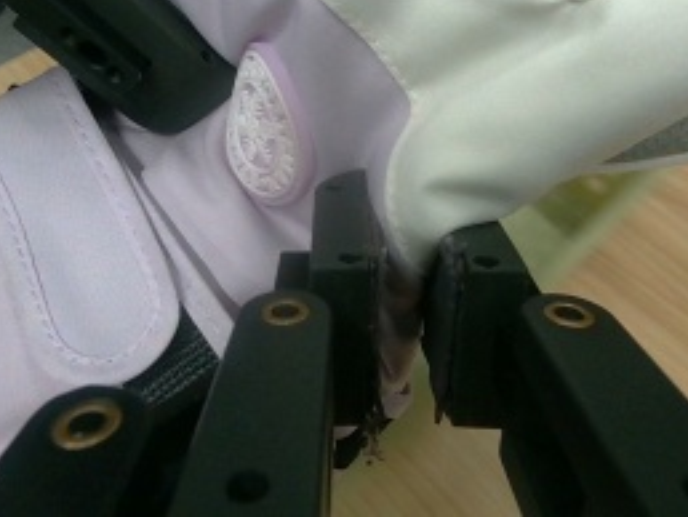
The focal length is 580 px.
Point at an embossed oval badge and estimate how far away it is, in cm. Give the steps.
Pixel: (268, 142)
Opposite edges: (269, 46), (269, 203)
Size in the image = 203 - 46 = 157 px
Real size ≈ 2.9 cm
Distance = focal length · real size / size in the image = 580 · 2.9 / 157 = 10.7 cm
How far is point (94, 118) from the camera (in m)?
0.143
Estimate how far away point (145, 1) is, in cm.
11.2
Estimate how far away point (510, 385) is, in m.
0.080
